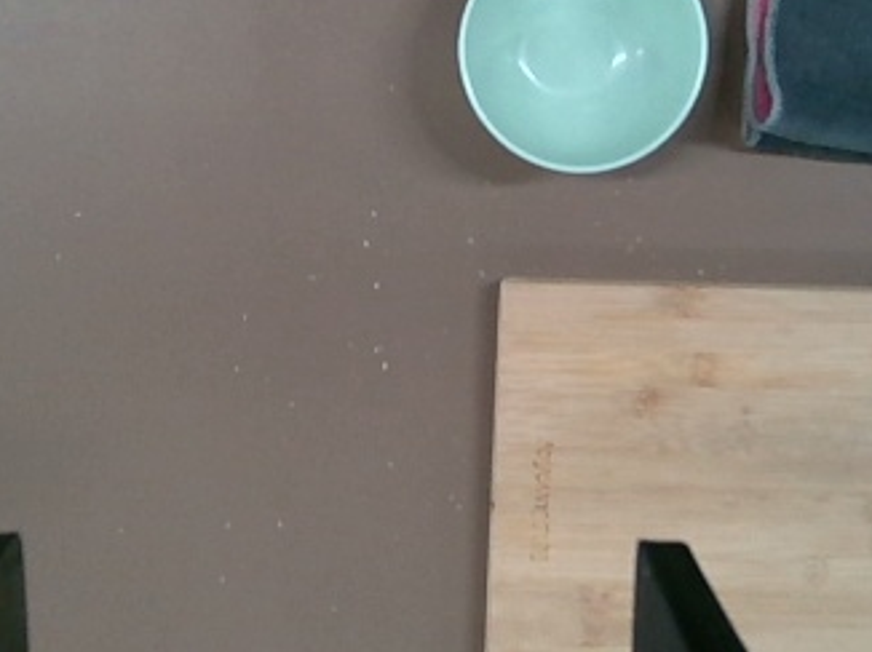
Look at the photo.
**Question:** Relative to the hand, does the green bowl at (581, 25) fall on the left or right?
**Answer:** Right, that's it.

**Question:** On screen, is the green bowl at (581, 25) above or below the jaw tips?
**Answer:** The green bowl at (581, 25) appears above the jaw tips in the picture.

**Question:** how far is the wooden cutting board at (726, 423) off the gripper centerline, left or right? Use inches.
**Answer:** From here, 7.3 inches right.

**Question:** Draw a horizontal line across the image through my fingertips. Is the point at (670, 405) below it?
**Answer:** No.

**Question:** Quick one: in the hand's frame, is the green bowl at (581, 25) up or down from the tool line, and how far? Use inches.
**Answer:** Move the gripper 4.0 inches up.

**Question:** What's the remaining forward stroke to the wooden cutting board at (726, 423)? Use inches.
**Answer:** It's 15.0 inches.

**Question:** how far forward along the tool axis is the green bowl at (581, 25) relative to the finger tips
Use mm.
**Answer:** About 384 millimeters, forward only.

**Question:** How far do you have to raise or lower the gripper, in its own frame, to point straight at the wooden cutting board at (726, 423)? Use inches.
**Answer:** It's 4.4 inches down.

